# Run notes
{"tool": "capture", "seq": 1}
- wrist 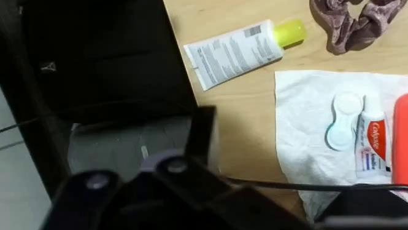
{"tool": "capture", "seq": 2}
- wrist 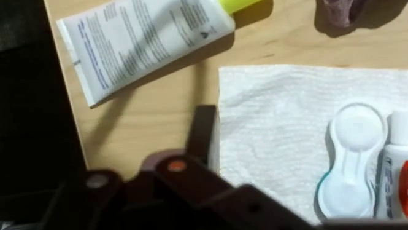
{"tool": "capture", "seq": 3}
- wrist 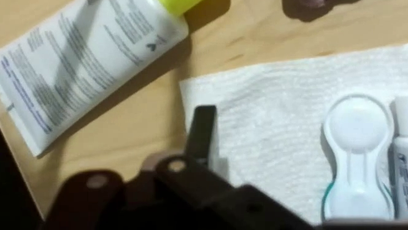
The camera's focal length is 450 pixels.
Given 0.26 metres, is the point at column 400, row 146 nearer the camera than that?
yes

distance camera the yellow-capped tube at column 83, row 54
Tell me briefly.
Approximately 0.203 metres.

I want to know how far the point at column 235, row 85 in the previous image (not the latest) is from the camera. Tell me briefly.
Maybe 0.254 metres.

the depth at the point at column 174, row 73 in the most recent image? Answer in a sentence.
The camera is 0.217 metres from the point at column 174, row 73 in the most recent image.

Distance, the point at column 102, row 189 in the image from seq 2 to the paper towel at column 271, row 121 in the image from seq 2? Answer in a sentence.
It's about 0.157 metres.

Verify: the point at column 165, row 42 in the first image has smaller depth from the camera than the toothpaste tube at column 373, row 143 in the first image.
no

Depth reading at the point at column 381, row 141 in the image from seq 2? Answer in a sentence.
It's roughly 0.234 metres from the lens.

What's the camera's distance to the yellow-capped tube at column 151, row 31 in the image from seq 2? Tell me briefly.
Roughly 0.243 metres from the viewpoint.

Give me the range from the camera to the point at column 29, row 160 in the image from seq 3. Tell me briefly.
Maybe 0.237 metres.

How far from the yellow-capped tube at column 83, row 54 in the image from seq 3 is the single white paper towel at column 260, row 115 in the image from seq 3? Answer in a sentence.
The distance is about 0.084 metres.

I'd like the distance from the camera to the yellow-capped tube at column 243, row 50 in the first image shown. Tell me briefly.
0.447 metres, roughly.

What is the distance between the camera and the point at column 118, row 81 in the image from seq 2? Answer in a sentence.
It's 0.260 metres away.

